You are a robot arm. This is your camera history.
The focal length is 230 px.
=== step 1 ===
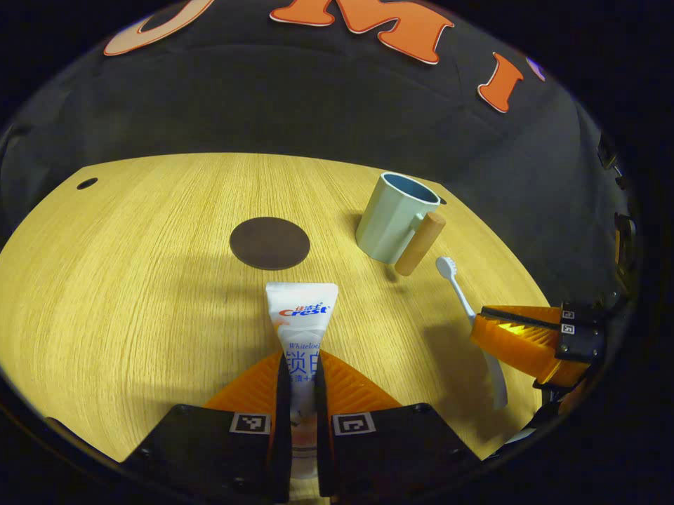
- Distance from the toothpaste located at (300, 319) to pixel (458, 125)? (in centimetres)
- approximately 73cm
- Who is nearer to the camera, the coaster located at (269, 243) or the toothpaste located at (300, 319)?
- the toothpaste
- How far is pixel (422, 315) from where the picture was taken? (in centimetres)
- approximately 25cm
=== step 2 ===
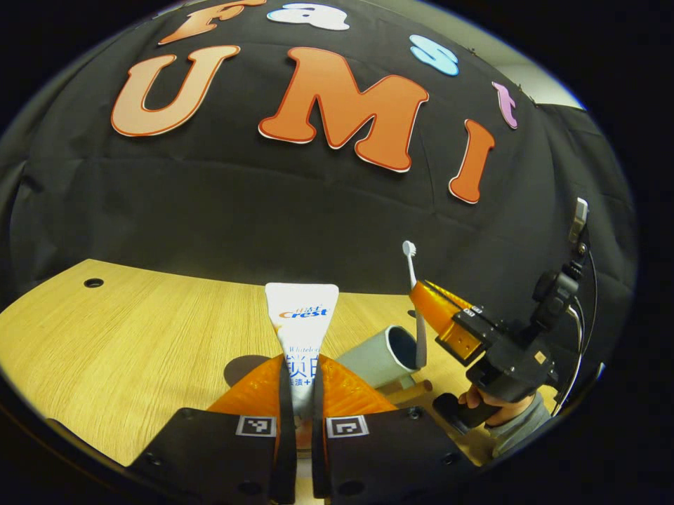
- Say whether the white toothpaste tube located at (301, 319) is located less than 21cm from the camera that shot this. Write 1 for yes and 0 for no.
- 1
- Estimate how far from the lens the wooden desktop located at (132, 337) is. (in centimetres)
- approximately 25cm
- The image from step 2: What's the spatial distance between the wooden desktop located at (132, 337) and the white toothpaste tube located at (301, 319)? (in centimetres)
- approximately 39cm
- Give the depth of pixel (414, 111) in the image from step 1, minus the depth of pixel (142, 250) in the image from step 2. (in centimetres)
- 6cm
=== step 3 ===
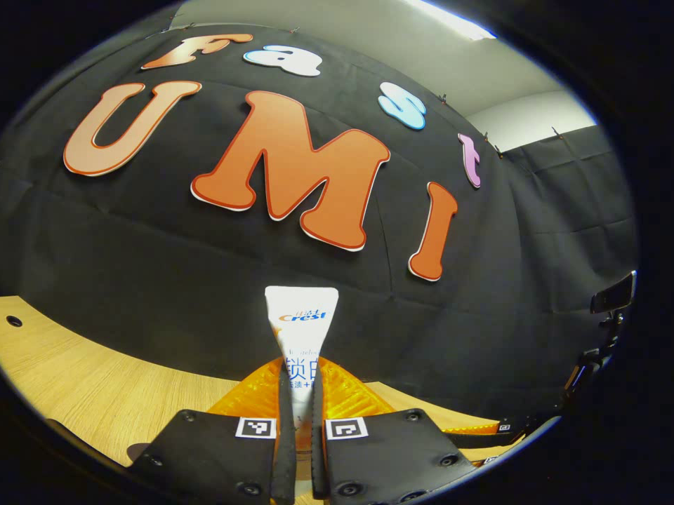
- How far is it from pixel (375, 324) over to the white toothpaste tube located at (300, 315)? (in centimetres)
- approximately 49cm
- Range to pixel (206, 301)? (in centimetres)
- approximately 37cm
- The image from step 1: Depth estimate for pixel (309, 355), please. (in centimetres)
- approximately 11cm
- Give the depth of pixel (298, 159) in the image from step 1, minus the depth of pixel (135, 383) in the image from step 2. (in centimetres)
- 35cm
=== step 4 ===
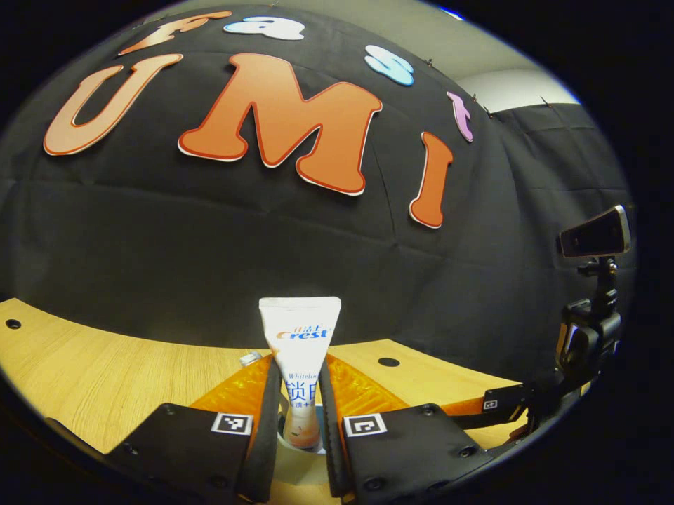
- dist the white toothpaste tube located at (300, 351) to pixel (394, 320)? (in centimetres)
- approximately 59cm
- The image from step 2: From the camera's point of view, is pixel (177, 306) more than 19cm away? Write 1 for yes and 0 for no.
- 1
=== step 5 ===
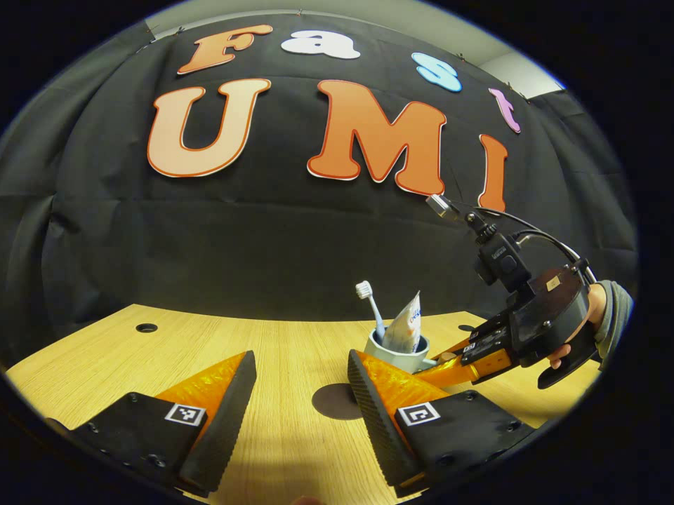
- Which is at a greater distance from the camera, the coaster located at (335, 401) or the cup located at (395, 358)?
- the coaster
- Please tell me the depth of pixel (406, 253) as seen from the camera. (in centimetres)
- approximately 61cm
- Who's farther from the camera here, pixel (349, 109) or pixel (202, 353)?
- pixel (349, 109)
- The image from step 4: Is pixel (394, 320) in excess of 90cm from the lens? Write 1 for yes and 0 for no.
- 0
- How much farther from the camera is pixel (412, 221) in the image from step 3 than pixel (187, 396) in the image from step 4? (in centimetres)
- 37cm
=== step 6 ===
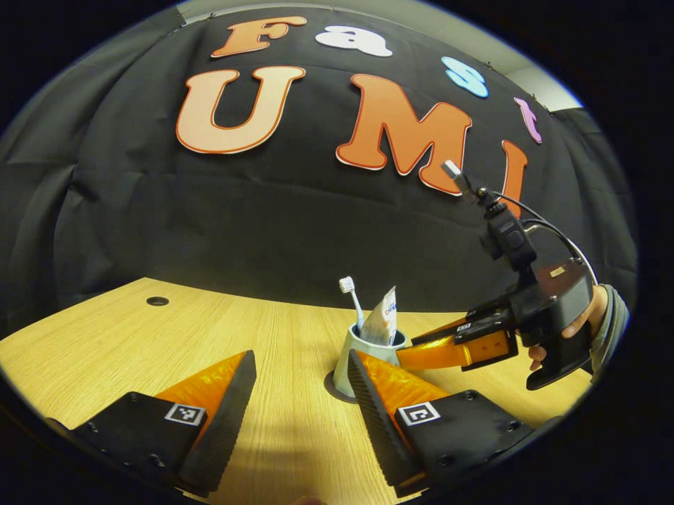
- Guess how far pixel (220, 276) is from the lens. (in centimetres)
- approximately 52cm
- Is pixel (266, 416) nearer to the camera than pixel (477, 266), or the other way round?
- pixel (266, 416)
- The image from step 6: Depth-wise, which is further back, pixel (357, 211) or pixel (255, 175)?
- pixel (357, 211)
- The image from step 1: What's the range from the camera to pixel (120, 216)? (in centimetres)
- approximately 21cm
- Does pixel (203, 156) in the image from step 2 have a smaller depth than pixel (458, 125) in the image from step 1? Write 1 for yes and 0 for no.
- 1
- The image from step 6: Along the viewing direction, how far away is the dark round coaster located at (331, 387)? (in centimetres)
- approximately 29cm
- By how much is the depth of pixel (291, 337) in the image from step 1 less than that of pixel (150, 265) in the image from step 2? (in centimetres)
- 31cm
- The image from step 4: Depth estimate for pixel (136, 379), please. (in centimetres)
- approximately 19cm
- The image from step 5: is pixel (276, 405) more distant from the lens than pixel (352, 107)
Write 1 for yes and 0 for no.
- 0
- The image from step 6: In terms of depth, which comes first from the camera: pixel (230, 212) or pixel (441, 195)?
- pixel (230, 212)
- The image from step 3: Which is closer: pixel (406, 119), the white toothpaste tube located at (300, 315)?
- the white toothpaste tube located at (300, 315)
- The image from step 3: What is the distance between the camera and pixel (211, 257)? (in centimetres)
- approximately 37cm
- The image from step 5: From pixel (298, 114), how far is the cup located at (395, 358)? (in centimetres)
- approximately 56cm
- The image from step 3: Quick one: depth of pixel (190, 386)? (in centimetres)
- approximately 32cm
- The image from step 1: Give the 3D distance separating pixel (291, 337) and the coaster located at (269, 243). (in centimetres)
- approximately 17cm
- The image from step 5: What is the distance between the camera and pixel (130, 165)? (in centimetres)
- approximately 33cm
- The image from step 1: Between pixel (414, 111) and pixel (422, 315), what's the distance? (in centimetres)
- approximately 56cm
